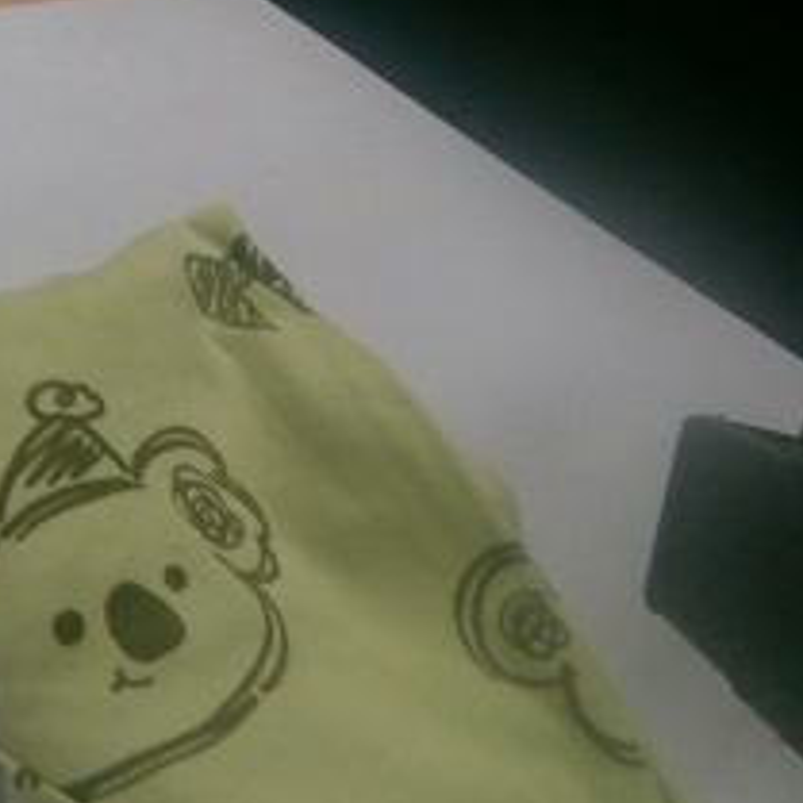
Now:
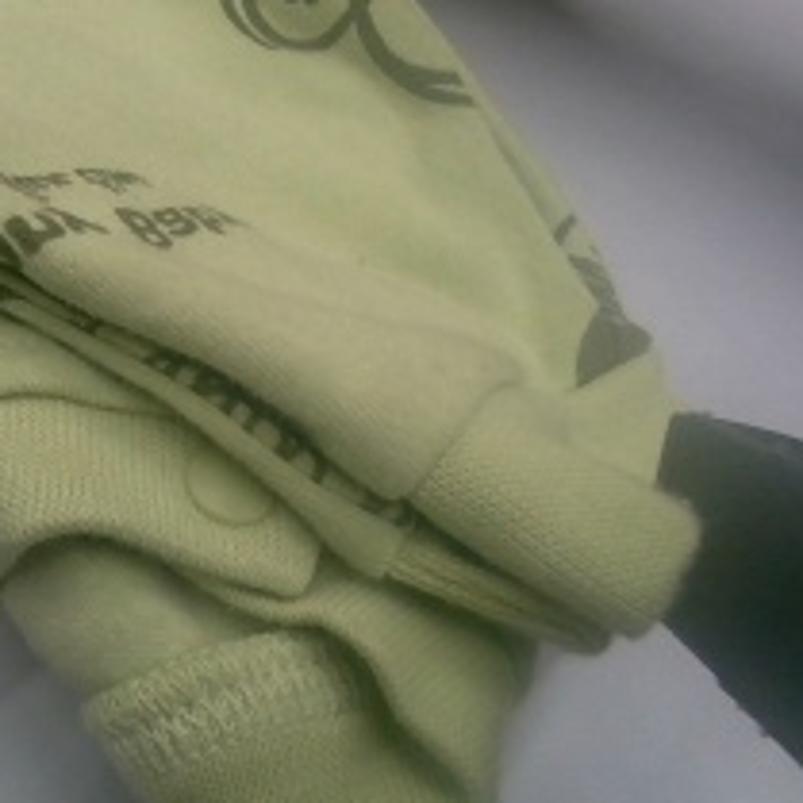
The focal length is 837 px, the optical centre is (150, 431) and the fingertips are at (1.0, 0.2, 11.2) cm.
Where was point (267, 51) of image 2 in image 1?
[490, 681]
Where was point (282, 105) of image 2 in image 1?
[505, 742]
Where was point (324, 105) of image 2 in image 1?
[536, 748]
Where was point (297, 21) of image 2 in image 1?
[517, 664]
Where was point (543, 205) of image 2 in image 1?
out of view
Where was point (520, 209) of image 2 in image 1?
out of view
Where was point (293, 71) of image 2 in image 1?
[511, 705]
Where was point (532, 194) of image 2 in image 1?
out of view
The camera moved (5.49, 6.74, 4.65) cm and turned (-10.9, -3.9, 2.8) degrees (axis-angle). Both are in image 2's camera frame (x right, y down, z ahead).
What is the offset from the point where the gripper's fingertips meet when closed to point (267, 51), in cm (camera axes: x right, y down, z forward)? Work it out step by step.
Same point in image 1: (490, 681)
Lens distortion: small
Corrected for the turn = (490, 681) rotated by (10.9, 3.9, -2.8) degrees = (553, 502)
Shift in y = 502 − 51 = 451 px
Pixels from centre = 502 − 431 = 71 px
Depth = (focal length × move down − pixels from centre × move ahead) / shift = (837 × 6.74 − 71 × 4.65) / 451 = (5641.38 − 330.15) / 451 = 5311.23 / 451 = 11.8 cm
Right of the camera = (x − centre x) × depth / focal length = (267 − 150) × 11.8 / 837 = 1.6 cm
Down from the camera = (y − centre y) × depth / focal length = (51 − 431) × 11.8 / 837 = -5.4 cm
Offset = (right, down, depth) − fingertips = (1.6, -5.4, 11.8) − (1.0, 0.2, 11.2) = (0.6, -5.6, 0.6) cm
Between the fingers? no
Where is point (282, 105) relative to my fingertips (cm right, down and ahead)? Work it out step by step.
Same point in image 1: (505, 742)
Lens distortion: small
Corrected for the turn = (505, 742) rotated by (10.9, 3.9, -2.8) degrees = (566, 559)
Shift in y = 559 − 105 = 454 px
Pixels from centre = 559 − 431 = 128 px
Depth = (focal length × move down − pixels from centre × move ahead) / shift = (837 × 6.74 − 128 × 4.65) / 454 = (5641.38 − 595.2) / 454 = 5046.18 / 454 = 11.1 cm
Right of the camera = (x − centre x) × depth / focal length = (282 − 150) × 11.1 / 837 = 1.8 cm
Down from the camera = (y − centre y) × depth / focal length = (105 − 431) × 11.1 / 837 = -4.3 cm
Offset = (right, down, depth) − fingertips = (1.8, -4.3, 11.1) − (1.0, 0.2, 11.2) = (0.8, -4.5, -0.1) cm
Between the fingers? no
